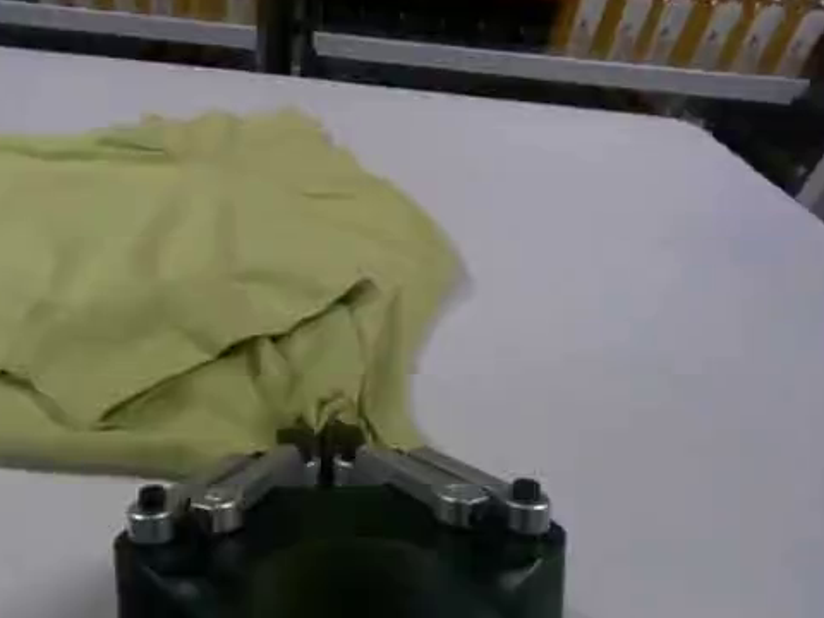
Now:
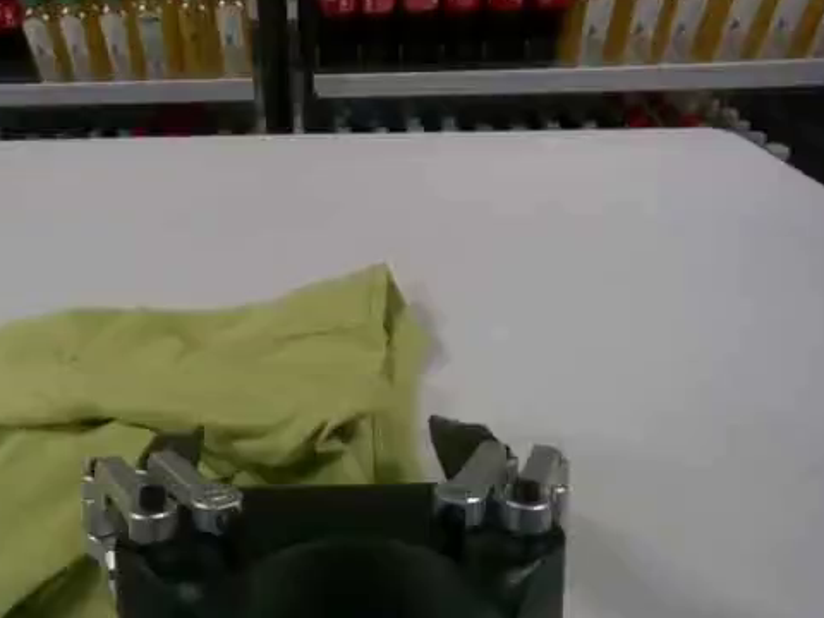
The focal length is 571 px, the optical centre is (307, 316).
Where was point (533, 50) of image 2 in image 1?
[526, 35]
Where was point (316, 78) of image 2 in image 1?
[317, 35]
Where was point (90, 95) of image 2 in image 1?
[89, 22]
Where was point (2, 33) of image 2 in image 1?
out of view
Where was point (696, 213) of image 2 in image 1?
[654, 187]
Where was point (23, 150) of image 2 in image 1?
[32, 60]
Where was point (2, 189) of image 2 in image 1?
[14, 92]
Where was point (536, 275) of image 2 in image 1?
[511, 220]
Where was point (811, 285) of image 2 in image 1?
[739, 253]
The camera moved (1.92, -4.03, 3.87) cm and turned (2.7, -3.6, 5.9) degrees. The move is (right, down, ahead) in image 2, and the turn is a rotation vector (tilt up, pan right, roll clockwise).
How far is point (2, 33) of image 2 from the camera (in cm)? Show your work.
Match in image 1: out of view, so can't triangulate
Depth ≈ 103.7 cm
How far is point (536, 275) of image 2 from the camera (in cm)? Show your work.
Match in image 1: (511, 220)
Lens distortion: small
Without the rotation = (511, 220) rotated by (-2.7, 3.6, -5.9) degrees = (541, 223)
Shift in y = 223 − 275 = -52 px
Pixels from centre = 223 − 316 = -93 px
Depth = (focal length × move down − pixels from centre × move ahead) / shift = (571 × (-4.03) − (-93) × 3.87) / (-52) = (-2301.13 − (-359.91)) / (-52) = -1941.22 / (-52) = 37.3 cm
